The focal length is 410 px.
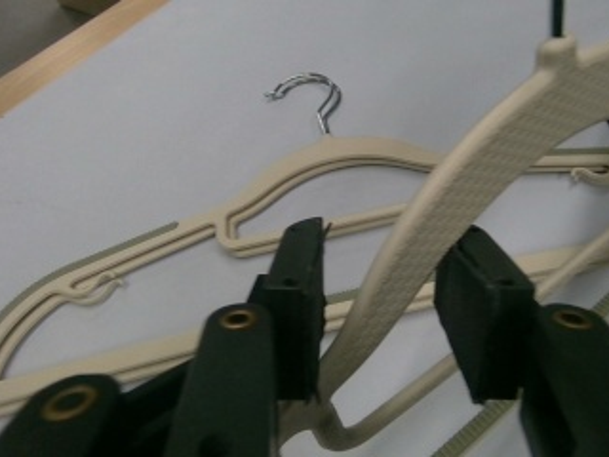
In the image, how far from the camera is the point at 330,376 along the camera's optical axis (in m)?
0.085

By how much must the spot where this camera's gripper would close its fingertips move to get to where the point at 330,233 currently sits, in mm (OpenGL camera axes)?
(-4, 4, -129)

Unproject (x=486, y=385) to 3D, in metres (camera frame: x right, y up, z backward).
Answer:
(0.034, -0.030, -0.075)

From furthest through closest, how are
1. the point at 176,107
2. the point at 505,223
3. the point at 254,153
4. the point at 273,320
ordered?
1. the point at 176,107
2. the point at 254,153
3. the point at 505,223
4. the point at 273,320

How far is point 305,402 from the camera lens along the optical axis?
0.084 metres

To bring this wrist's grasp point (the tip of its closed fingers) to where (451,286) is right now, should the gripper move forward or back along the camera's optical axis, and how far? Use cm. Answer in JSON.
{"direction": "back", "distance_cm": 2.5}

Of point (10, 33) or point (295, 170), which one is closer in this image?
point (295, 170)

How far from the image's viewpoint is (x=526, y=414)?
0.223 ft

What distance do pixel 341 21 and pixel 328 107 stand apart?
117 millimetres

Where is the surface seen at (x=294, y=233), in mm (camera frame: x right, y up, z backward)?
(-2, -1, -102)

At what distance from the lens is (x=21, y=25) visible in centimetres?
172.2

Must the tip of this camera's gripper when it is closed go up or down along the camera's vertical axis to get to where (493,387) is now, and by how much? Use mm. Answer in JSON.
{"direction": "down", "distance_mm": 24}

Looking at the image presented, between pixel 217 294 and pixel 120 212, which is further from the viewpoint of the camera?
pixel 120 212

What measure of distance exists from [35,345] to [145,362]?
70 millimetres

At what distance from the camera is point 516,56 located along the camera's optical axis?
311 millimetres

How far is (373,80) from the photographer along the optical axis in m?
0.318

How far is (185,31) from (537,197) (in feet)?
1.117

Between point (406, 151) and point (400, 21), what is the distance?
166 mm

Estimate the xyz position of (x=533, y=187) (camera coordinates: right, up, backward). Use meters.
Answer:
(0.140, 0.025, -0.240)

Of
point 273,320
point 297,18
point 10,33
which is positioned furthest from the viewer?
point 10,33

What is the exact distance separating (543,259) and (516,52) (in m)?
0.194

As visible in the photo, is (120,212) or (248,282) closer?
(248,282)

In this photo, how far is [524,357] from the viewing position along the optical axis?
71mm

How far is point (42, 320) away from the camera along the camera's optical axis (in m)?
0.240

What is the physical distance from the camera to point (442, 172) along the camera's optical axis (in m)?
0.085

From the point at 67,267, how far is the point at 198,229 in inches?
3.16

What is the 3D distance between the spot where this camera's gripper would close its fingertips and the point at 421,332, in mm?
108
